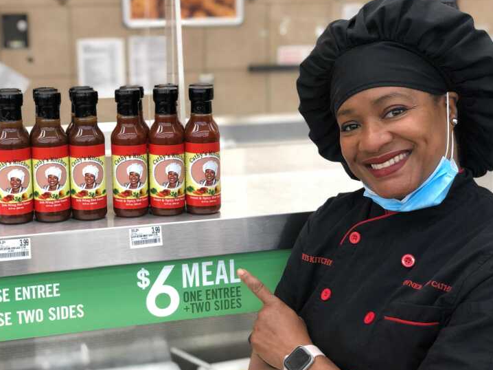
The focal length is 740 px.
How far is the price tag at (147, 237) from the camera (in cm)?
154.5
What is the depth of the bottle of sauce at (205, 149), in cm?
158.0
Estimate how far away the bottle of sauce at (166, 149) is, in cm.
156.3
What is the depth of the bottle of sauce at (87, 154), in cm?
153.6
